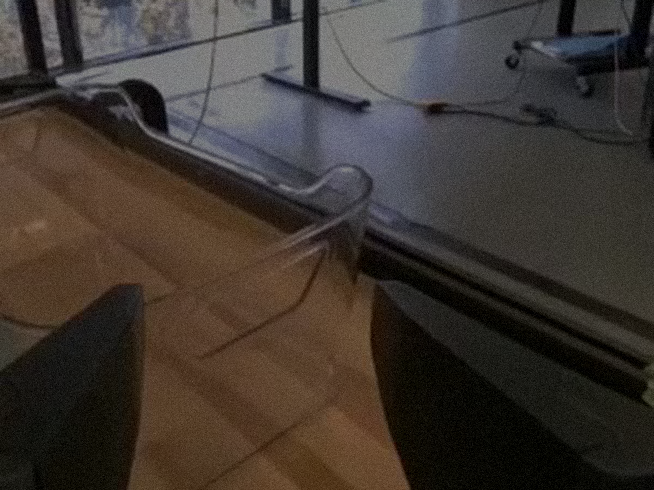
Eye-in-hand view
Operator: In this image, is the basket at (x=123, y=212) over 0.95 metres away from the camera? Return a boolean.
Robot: False
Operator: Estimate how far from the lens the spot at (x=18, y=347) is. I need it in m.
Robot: 0.36 metres.
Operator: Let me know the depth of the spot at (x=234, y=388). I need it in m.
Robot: 0.34 metres.
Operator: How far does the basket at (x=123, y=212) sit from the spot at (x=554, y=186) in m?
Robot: 2.69 metres.
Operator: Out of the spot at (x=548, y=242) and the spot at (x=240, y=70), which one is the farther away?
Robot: The spot at (x=240, y=70).
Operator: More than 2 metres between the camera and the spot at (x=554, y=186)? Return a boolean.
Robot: True
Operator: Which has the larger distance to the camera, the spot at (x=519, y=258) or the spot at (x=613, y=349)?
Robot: The spot at (x=519, y=258).
